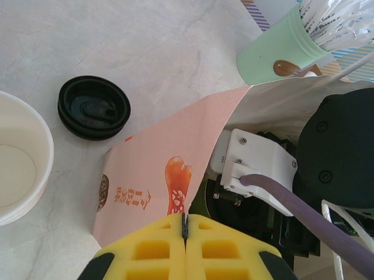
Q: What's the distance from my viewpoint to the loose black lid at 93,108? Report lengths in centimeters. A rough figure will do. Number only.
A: 31
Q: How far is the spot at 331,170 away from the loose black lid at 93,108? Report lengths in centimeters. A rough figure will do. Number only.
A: 28
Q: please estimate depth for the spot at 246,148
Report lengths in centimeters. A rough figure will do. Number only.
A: 17
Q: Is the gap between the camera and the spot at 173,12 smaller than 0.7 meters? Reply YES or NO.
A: YES
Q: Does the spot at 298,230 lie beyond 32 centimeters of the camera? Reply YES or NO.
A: NO
